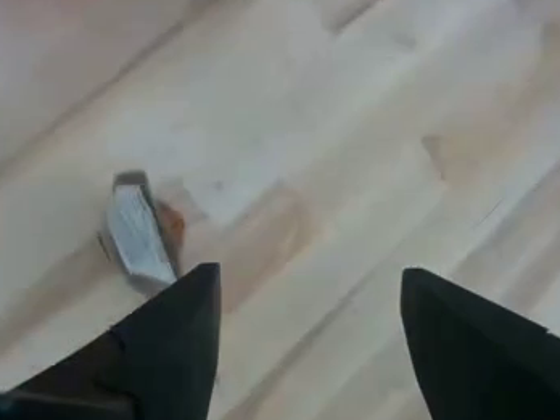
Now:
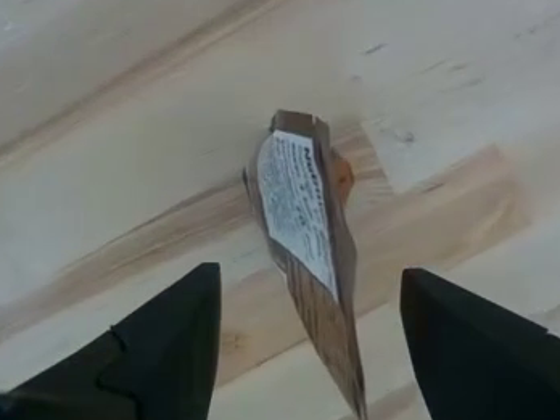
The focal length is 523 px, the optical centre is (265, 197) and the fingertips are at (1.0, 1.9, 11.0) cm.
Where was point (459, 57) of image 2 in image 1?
[240, 122]
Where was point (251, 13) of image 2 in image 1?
[83, 114]
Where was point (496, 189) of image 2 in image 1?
[289, 211]
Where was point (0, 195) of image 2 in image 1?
out of view
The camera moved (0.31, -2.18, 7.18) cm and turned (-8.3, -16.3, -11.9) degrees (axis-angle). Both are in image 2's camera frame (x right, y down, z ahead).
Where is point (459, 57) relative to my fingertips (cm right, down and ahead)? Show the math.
Match in image 1: (240, 122)
Lens distortion: small
Corrected for the turn = (240, 122) rotated by (8.3, 16.3, 11.9) degrees = (418, 51)
Parallax in x = 418 - 459 = -41 px
Pixels from centre = 418 - 265 = 153 px
Depth = (focal length * move right - pixels from centre * move ahead) / parallax = (523 * 0.31 - 153 * 7.18) / (-41) = (162.13 - 1098.54) / (-41) = -936.41 / (-41) = 22.8 cm
Right of the camera = (x - centre x) * depth / focal length = (459 - 265) * 22.8 / 523 = 8.5 cm
Down from the camera = (y - centre y) * depth / focal length = (57 - 197) * 22.8 / 523 = -6.1 cm
From the fingertips = (right, down, depth) - fingertips = (8.5, -6.1, 22.8) - (1.0, 1.9, 11.0) = (7.5, -8.0, 11.8) cm
Between the fingers? no
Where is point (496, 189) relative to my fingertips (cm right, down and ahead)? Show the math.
Match in image 1: (289, 211)
Lens distortion: small
Corrected for the turn = (289, 211) rotated by (8.3, 16.3, 11.9) degrees = (449, 155)
Parallax in x = 449 - 496 = -47 px
Pixels from centre = 449 - 265 = 184 px
Depth = (focal length * move right - pixels from centre * move ahead) / parallax = (523 * 0.31 - 184 * 7.18) / (-47) = (162.13 - 1321.12) / (-47) = -1158.99 / (-47) = 24.7 cm
Right of the camera = (x - centre x) * depth / focal length = (496 - 265) * 24.7 / 523 = 10.9 cm
Down from the camera = (y - centre y) * depth / focal length = (189 - 197) * 24.7 / 523 = -0.4 cm
From the fingertips = (right, down, depth) - fingertips = (10.9, -0.4, 24.7) - (1.0, 1.9, 11.0) = (9.9, -2.3, 13.7) cm
Between the fingers? no
